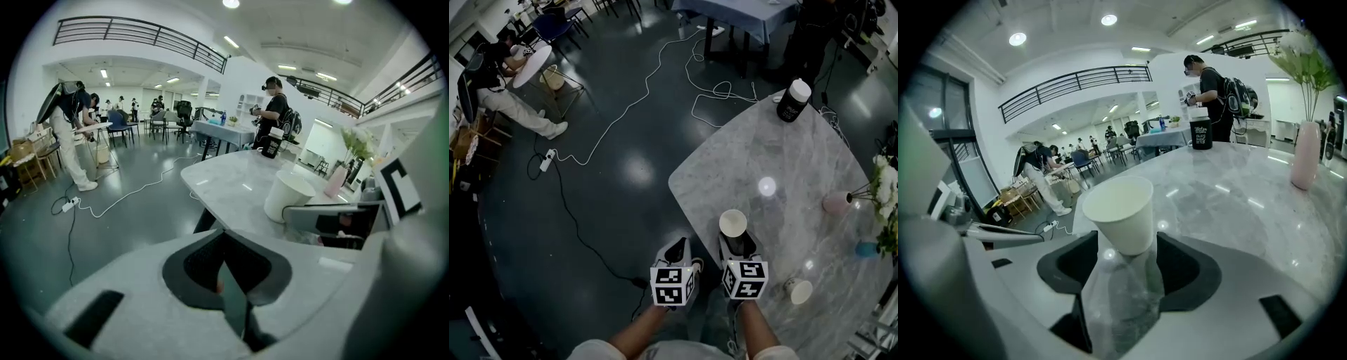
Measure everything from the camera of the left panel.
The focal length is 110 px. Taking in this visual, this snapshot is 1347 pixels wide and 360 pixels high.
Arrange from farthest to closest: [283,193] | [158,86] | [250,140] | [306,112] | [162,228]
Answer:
[158,86] → [306,112] → [250,140] → [162,228] → [283,193]

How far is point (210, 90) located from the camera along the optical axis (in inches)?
158.13

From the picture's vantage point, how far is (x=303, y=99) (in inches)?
94.17

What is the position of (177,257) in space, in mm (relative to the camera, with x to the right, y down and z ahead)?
(-29, 52, 55)

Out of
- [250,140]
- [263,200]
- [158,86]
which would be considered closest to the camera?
[263,200]

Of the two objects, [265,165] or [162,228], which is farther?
[162,228]

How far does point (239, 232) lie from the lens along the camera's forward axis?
3.65 inches

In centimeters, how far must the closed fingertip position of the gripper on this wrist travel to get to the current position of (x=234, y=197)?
9.8

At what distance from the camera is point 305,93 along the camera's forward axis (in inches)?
122.32

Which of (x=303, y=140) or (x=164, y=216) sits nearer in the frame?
(x=164, y=216)

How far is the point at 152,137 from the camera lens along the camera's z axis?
104.20 inches

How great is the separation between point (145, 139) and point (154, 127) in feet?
1.316

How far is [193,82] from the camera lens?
3471mm

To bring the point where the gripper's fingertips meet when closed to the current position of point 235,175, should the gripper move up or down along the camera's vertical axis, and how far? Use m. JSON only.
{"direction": "up", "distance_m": 0.058}

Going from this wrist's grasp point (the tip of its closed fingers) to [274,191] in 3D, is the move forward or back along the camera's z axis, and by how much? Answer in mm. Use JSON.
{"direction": "forward", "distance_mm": 48}

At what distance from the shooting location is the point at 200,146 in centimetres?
280.3

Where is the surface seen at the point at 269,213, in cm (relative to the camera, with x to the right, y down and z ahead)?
(7.8, 6.2, 16.8)

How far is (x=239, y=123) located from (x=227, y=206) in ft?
13.486

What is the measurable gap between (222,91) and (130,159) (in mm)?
4179

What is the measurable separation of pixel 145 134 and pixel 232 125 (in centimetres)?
295.8

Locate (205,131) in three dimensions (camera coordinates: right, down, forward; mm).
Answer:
(-237, -595, 1326)

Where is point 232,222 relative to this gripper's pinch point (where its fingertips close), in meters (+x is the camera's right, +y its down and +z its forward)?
(0.005, 0.017, 0.043)

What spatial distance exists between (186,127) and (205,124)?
2.202 m

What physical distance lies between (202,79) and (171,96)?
1.965 meters

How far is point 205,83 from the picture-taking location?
331.7 centimetres

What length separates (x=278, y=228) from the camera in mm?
158

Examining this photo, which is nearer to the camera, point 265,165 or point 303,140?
point 265,165
